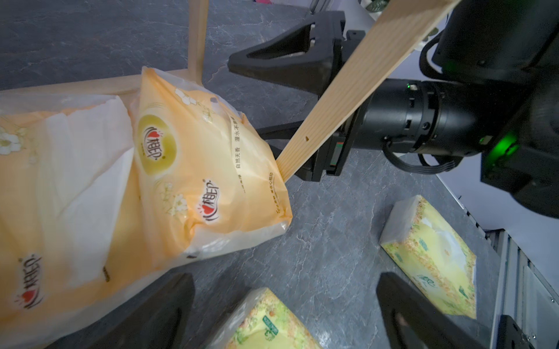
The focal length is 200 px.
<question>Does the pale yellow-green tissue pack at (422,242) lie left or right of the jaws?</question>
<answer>right</answer>
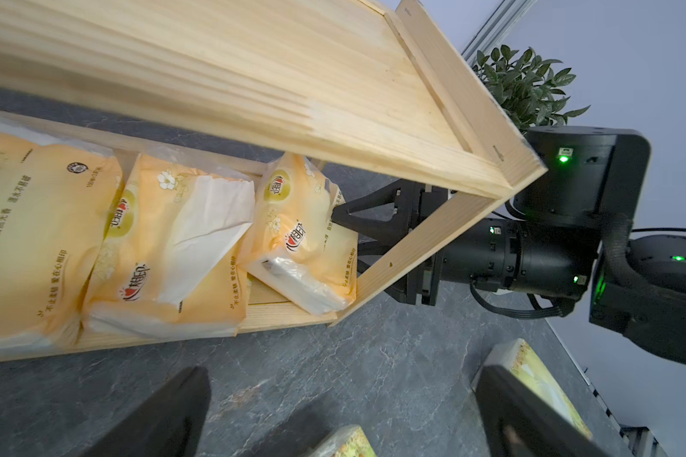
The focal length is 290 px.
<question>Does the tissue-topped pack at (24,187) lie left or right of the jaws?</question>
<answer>left</answer>
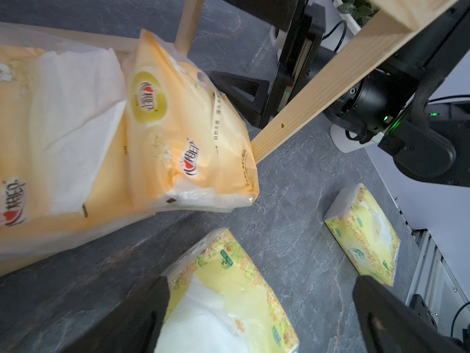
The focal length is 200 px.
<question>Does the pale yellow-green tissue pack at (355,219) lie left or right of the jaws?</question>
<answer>right</answer>
